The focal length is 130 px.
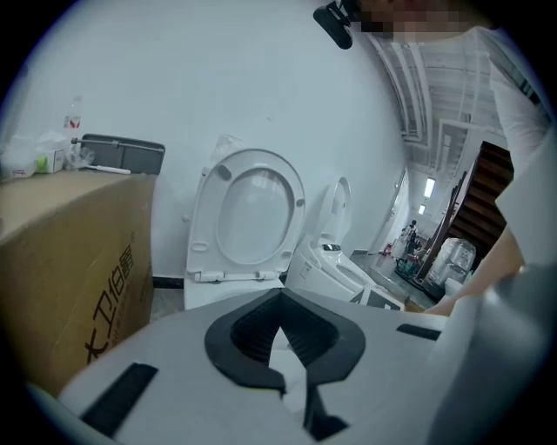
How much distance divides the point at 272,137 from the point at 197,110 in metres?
0.37

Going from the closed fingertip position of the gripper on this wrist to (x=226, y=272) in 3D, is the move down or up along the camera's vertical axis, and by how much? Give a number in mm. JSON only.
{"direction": "down", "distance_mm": 105}

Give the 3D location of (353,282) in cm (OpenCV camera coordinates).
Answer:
(42.3, 33.0, 64.4)

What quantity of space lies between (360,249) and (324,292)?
5.320 ft

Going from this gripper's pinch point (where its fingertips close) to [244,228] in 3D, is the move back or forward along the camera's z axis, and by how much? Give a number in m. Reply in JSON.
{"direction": "forward", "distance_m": 0.275}

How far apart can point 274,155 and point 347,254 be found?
1749 millimetres

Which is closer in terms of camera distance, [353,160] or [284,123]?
[284,123]

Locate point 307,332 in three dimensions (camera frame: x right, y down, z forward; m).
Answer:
(0.019, 0.069, 0.068)

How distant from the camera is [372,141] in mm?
1046

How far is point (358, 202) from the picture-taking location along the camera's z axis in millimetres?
1273

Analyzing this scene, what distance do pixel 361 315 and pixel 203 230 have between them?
343mm

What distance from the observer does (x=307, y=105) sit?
0.61 m

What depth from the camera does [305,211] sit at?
0.92 metres

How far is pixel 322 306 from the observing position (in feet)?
0.24

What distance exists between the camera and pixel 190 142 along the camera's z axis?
43.4 centimetres

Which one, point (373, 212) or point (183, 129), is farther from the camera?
point (373, 212)

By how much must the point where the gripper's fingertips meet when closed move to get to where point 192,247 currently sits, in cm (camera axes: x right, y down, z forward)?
(-22.5, 0.8, 18.8)

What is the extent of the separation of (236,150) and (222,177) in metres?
0.09

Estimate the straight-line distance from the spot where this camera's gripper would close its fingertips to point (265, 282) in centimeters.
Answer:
41.4

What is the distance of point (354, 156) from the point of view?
3.203 ft

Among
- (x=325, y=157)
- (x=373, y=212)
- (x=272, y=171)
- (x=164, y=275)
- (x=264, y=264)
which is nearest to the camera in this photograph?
(x=272, y=171)

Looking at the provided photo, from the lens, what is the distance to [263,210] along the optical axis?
40.2 centimetres

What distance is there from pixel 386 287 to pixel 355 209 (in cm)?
112.7

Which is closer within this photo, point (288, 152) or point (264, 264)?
point (264, 264)

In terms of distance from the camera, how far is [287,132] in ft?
2.05

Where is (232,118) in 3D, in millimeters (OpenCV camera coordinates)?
(-201, -466, 476)

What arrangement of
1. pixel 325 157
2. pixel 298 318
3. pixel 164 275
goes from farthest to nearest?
pixel 325 157
pixel 164 275
pixel 298 318
